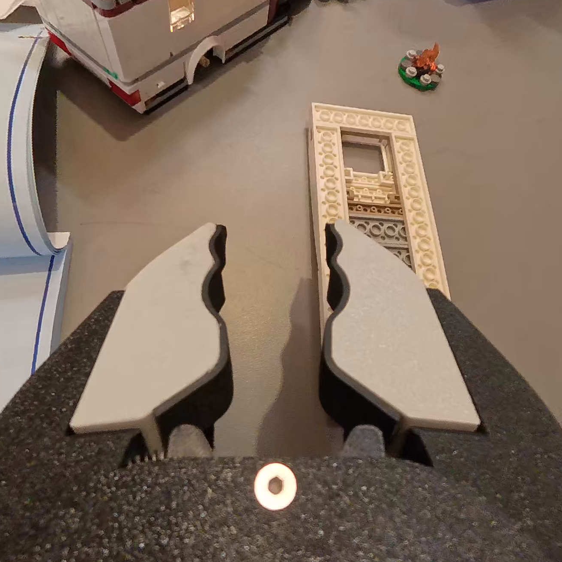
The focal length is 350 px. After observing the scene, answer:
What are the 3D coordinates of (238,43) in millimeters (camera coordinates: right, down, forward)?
(-28, -154, 209)

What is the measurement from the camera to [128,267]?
16.1 centimetres

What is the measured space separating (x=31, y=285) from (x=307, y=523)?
14.8 cm

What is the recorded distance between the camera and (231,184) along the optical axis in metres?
0.185

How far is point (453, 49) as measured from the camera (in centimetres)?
25.6

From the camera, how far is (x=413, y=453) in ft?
0.214

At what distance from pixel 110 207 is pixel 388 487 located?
6.59 inches

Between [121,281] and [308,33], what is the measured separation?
215 millimetres

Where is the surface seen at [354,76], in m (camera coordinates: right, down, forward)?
(0.050, -0.143, 0.228)

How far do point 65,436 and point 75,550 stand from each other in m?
0.020

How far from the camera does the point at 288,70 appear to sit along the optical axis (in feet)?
0.719

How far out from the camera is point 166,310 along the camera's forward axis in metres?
0.086

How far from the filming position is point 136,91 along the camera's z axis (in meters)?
0.171

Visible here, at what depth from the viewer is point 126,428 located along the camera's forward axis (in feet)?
0.209

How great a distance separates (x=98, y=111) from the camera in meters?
0.184

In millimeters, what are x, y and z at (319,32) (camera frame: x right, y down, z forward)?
(27, -182, 236)
